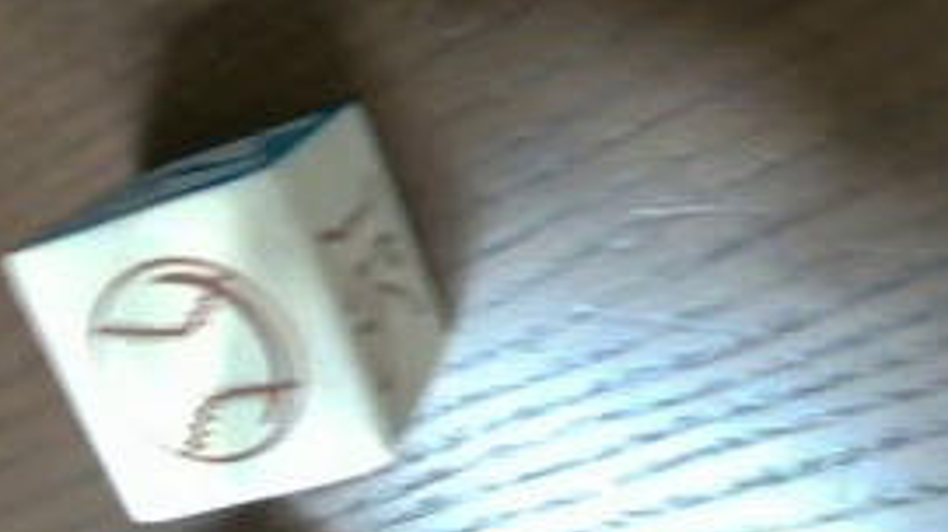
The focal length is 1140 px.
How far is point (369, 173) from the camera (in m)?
0.122
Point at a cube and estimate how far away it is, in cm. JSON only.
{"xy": [229, 302], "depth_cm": 10.4}
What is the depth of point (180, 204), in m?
0.101
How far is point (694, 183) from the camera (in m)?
0.121
